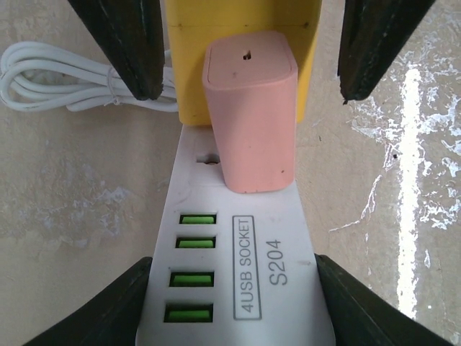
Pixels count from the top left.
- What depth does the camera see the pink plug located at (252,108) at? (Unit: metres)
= 0.079
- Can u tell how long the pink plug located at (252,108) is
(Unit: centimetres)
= 5.7
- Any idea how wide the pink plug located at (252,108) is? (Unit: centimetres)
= 2.5
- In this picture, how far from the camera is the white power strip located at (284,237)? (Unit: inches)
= 3.5
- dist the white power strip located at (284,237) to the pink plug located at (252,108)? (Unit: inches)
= 1.6
